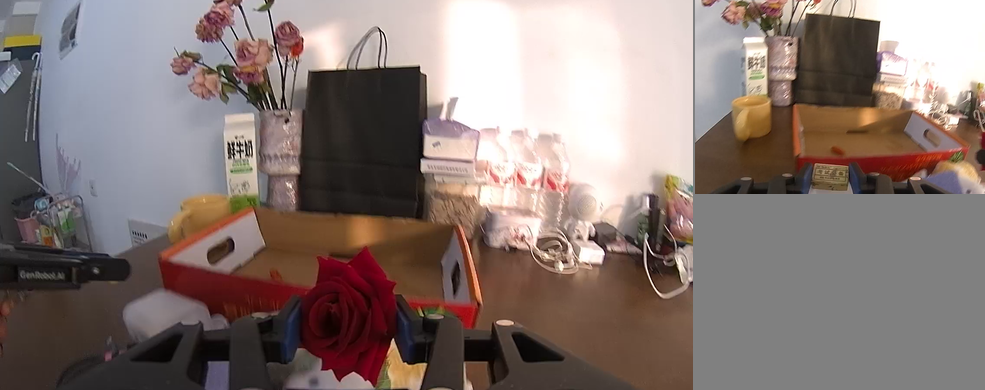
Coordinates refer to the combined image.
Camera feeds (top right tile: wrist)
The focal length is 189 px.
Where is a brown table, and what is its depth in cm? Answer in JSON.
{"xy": [706, 161], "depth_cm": 29.9}
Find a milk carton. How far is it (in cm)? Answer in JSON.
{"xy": [755, 66], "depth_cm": 53.6}
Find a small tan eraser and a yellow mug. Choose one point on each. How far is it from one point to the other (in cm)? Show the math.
Small tan eraser: at (830, 177), depth ≈ 13.0 cm
Yellow mug: at (752, 117), depth ≈ 38.8 cm
Offset across the image ≈ 17.8 cm
Depth offset = 38.8 − 13.0 = 25.8 cm
Total distance = √(offset across the image² + depth offset²) = √(17.8² + 25.8²) = 31.3 cm
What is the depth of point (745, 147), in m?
0.371
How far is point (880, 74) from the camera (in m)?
0.589
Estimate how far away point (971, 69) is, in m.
0.735
